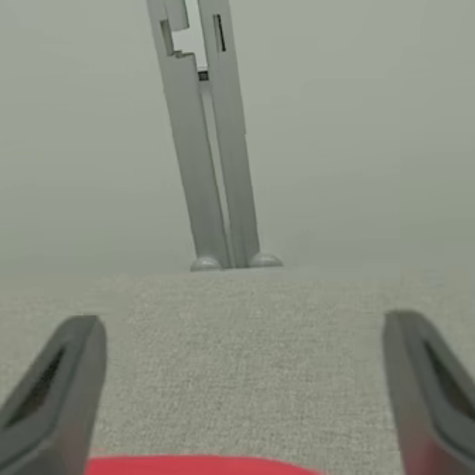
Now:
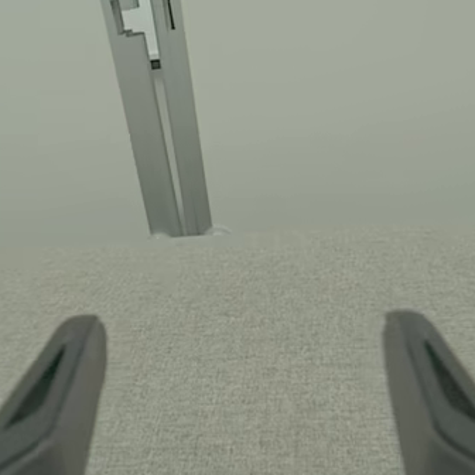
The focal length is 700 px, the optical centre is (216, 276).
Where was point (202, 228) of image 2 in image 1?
[250, 254]
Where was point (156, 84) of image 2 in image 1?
[205, 106]
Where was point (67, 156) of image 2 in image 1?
[113, 178]
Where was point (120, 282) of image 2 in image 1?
[167, 323]
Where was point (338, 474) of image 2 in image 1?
out of view
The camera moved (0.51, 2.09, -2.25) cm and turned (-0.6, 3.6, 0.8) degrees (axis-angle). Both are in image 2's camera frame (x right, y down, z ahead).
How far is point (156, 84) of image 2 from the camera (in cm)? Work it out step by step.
In image 1: (205, 106)
Lens distortion: small
With the camera's turn undone = (205, 106) rotated by (0.6, -3.6, -0.8) degrees = (158, 98)
Disparity in y = 98 - 84 = 14 px
Pixels from centre = 98 - 276 = -178 px
Depth = (focal length × move down - pixels from centre × move ahead) / disparity = (700 × 2.09 - (-178) × (-2.25)) / 14 = (1463 - 400.5) / 14 = 1062.5 / 14 = 75.9 cm
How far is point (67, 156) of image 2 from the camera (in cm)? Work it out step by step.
In image 1: (113, 178)
Lens distortion: small
With the camera's turn undone = (113, 178) rotated by (0.6, -3.6, -0.8) degrees = (66, 171)
Disparity in y = 171 - 156 = 15 px
Pixels from centre = 171 - 276 = -105 px
Depth = (focal length × move down - pixels from centre × move ahead) / disparity = (700 × 2.09 - (-105) × (-2.25)) / 15 = (1463 - 236.25) / 15 = 1226.75 / 15 = 81.8 cm
